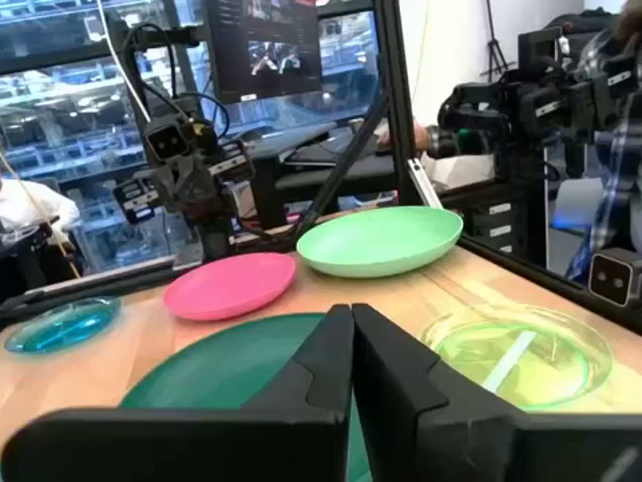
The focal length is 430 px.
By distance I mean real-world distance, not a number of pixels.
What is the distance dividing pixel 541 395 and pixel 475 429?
351 millimetres

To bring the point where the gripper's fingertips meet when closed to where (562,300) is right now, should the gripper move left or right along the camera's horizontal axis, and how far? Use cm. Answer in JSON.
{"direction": "right", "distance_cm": 24.9}

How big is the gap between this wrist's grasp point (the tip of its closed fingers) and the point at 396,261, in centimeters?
45.6

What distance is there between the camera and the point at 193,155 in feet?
1.85

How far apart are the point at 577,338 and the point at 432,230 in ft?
0.97

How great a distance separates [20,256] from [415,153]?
6.576ft

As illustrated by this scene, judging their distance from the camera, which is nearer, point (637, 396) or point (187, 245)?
point (637, 396)

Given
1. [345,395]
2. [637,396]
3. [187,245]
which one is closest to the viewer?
[345,395]

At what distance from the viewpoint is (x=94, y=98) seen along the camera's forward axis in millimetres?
2885

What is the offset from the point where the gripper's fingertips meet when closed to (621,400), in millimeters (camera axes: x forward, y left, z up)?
(213, -215, -98)

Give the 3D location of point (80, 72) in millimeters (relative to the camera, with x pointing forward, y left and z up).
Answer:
(2827, 1603, 1120)

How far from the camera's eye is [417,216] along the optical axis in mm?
720

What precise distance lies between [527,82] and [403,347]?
859 mm

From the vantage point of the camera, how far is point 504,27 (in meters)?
3.25

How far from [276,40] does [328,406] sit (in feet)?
4.11

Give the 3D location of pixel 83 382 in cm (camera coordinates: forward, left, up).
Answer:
(47.5, 26.8, -15.9)

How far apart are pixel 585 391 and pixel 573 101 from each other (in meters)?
0.58

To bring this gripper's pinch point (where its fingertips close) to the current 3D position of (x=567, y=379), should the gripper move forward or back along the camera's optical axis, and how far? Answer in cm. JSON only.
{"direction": "forward", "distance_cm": 24.4}

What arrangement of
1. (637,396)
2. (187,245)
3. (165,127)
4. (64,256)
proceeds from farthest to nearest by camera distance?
(64,256), (187,245), (165,127), (637,396)

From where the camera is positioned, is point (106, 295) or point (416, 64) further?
point (416, 64)

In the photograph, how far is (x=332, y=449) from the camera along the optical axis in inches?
1.40

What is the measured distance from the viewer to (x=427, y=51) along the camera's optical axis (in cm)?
317.3

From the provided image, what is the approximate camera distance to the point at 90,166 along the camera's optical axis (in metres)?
2.97

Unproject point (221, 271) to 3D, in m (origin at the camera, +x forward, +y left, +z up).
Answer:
(0.683, 0.159, -0.048)

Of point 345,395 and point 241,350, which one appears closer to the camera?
point 345,395

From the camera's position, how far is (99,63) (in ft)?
9.38

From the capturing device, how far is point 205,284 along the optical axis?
0.66 m
